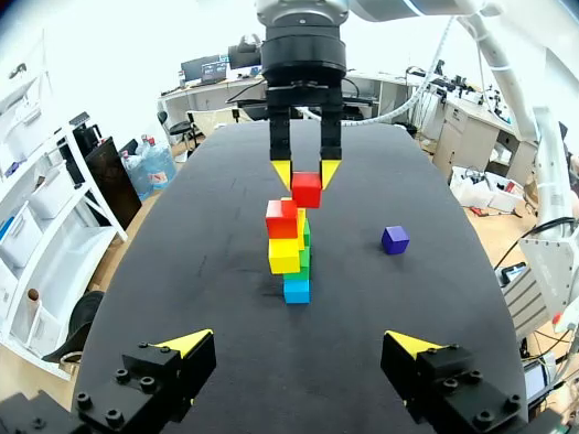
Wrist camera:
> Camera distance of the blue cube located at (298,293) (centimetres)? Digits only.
27.6
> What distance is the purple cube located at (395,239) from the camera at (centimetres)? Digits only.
31.7
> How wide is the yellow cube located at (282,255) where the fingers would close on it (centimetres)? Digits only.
3.0
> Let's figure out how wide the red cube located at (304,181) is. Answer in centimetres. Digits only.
3.1
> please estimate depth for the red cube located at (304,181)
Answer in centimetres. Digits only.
24.0
